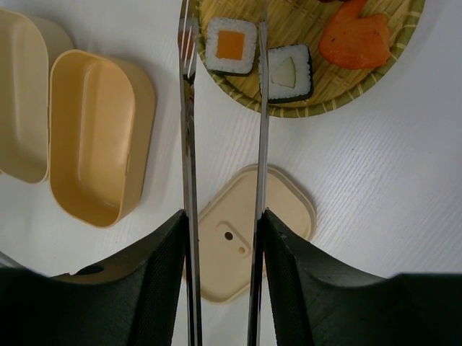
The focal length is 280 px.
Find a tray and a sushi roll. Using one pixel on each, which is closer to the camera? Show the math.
Tray: at (103, 97), depth: about 31.6 cm
Sushi roll: at (232, 37), depth: about 22.5 cm
Comparison: 22.5 < 31.6
Closer: sushi roll
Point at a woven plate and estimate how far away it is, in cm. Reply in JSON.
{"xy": [297, 21], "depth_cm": 23.3}
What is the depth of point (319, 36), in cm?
23.0
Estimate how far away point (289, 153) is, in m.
0.276
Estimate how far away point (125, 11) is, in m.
0.281
